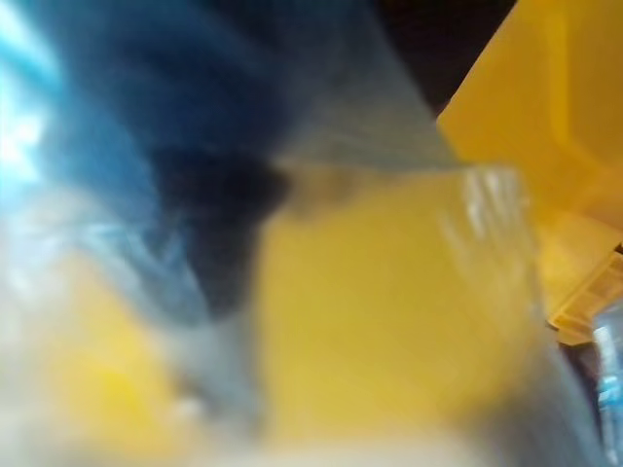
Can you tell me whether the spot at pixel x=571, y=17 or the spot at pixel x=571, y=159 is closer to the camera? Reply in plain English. The spot at pixel x=571, y=17 is nearer.
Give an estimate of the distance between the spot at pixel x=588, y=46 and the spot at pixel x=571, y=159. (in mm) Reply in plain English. About 89 mm, straight-line.
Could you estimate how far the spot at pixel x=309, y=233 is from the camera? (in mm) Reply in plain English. Approximately 258 mm.
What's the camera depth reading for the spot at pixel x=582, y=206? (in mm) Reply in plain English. Its depth is about 276 mm.
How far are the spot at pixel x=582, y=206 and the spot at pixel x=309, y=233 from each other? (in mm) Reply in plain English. It comes to 261 mm.
